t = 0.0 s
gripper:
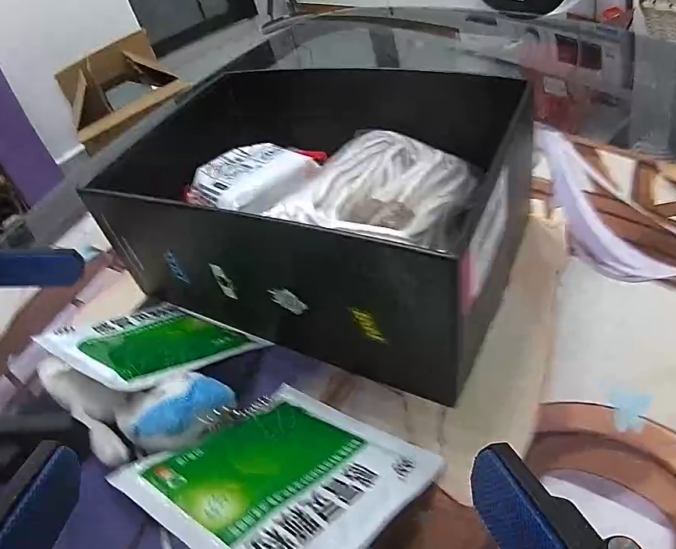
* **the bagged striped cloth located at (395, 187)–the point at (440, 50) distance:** 351mm
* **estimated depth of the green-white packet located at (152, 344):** 186mm
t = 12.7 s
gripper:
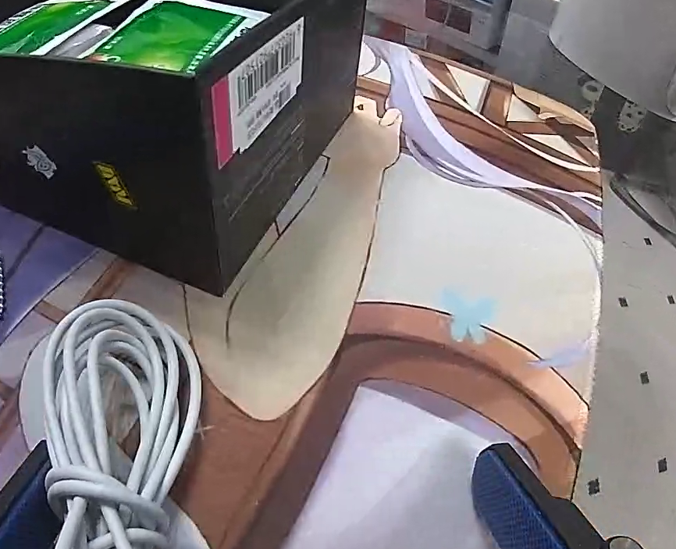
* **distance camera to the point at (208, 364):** 129mm
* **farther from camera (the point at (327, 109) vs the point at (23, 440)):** the point at (327, 109)
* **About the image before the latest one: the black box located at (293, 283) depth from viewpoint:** 164mm
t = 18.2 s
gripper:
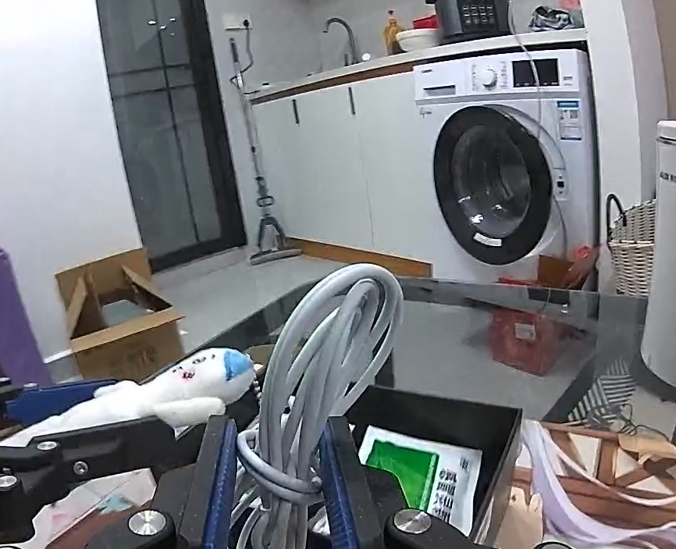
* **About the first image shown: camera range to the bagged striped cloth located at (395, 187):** 192mm
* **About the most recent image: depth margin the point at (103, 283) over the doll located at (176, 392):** 1246mm
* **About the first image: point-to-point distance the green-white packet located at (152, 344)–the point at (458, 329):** 122mm
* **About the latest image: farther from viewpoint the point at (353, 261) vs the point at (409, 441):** the point at (353, 261)
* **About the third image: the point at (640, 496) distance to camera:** 244mm
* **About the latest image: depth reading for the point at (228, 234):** 2585mm
